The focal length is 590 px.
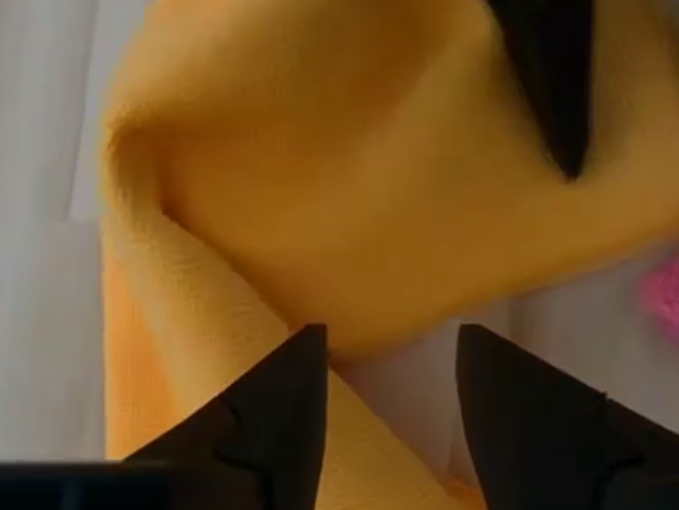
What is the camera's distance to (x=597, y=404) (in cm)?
7.2

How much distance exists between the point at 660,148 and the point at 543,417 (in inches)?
4.73

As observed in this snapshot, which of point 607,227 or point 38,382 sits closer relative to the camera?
point 607,227

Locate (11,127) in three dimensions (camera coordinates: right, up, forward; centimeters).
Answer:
(-13.9, 5.4, 24.8)

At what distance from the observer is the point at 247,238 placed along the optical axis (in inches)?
6.68

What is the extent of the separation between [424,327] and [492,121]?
0.07 metres

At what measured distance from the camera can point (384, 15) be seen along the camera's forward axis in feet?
0.52

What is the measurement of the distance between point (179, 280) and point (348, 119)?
0.06 metres

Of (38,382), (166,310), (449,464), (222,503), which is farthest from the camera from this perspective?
(38,382)

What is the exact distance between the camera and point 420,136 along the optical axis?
166mm

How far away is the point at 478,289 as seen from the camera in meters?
0.17

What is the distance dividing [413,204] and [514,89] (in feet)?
0.14

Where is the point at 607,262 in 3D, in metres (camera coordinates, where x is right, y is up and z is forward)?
(0.078, -0.002, 0.168)

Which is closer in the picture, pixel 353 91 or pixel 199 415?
pixel 199 415

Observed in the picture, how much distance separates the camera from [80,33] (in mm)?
240

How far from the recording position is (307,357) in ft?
0.29

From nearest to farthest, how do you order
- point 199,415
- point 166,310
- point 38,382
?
point 199,415 → point 166,310 → point 38,382

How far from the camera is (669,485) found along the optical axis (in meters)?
0.05

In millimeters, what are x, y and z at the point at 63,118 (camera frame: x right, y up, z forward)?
(-112, 56, 239)

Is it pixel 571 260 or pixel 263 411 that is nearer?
pixel 263 411

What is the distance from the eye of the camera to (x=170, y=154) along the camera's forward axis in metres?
0.16

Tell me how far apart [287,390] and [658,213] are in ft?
0.43

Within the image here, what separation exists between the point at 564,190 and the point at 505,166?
18 mm
